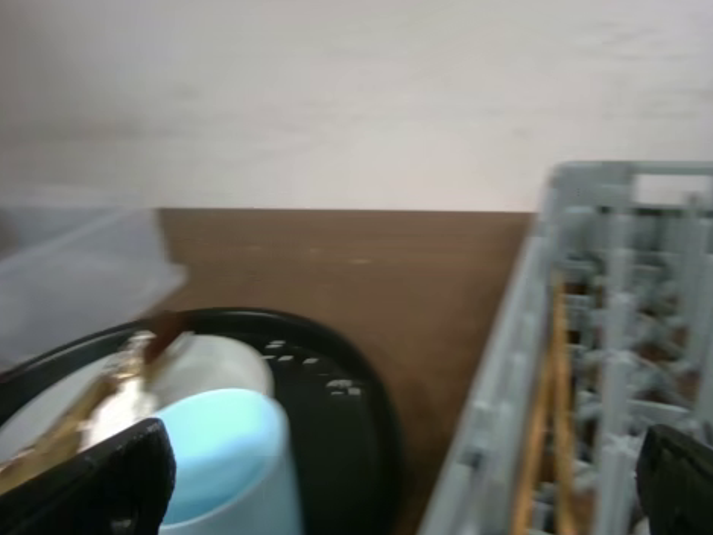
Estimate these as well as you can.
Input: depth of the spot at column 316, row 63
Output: 61.7 cm
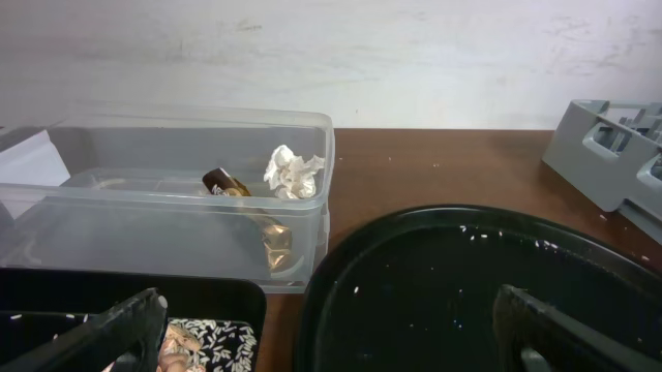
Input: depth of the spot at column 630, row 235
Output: 40.9 cm
